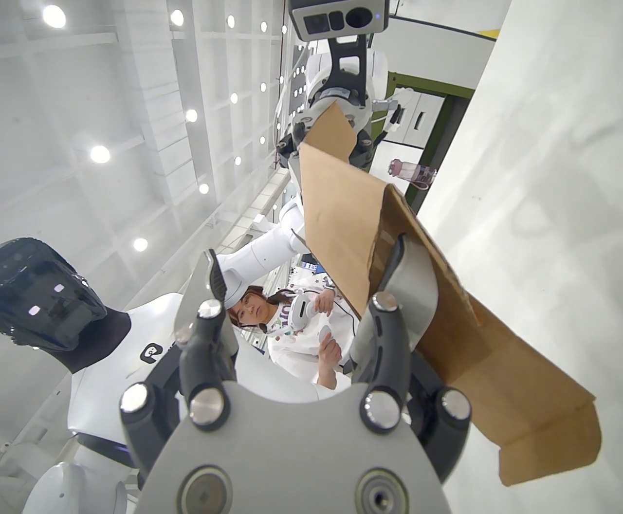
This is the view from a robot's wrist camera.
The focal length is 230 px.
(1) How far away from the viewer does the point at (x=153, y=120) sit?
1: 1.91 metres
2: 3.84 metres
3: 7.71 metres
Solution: 2
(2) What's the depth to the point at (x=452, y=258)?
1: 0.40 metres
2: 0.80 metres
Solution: 1
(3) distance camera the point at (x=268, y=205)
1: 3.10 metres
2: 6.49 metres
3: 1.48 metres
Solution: 2
